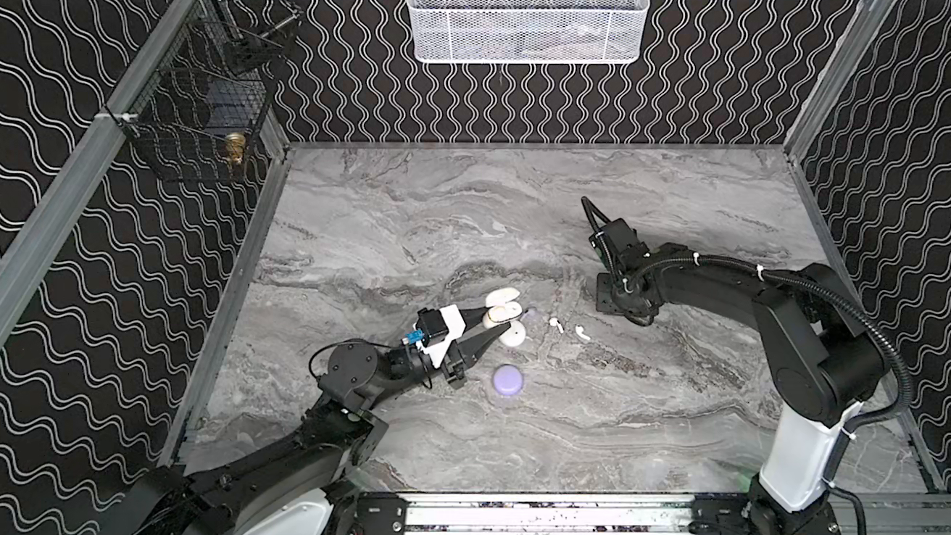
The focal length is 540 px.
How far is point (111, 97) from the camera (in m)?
0.731
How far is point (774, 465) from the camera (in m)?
0.641
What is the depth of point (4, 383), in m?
0.584
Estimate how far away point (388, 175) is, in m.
1.178
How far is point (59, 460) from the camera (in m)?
0.653
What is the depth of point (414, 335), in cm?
60.7
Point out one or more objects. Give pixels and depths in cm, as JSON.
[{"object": "aluminium base rail", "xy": [556, 523], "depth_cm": 77.2}, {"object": "brass fitting in basket", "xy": [234, 141], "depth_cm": 82.6}, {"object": "purple round disc", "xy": [507, 379], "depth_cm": 88.5}]
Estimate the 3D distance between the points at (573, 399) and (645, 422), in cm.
11.7
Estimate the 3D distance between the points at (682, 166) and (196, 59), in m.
0.984
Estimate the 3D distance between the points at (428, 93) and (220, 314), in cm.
60.3
